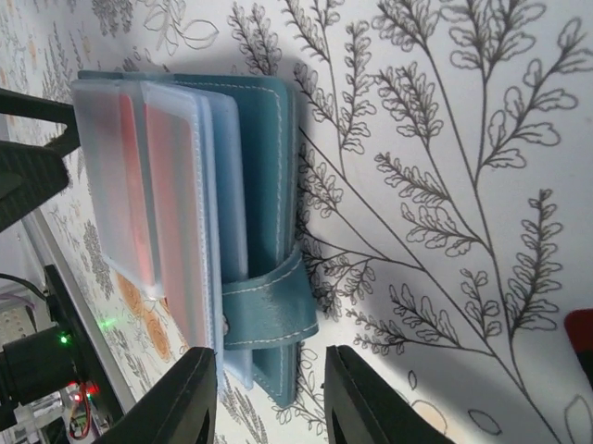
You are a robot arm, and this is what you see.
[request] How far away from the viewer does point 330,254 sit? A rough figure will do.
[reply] 10 cm.
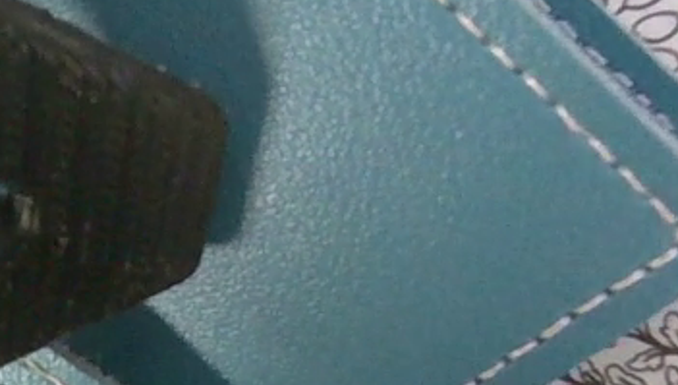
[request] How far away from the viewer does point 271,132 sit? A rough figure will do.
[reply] 6 cm.
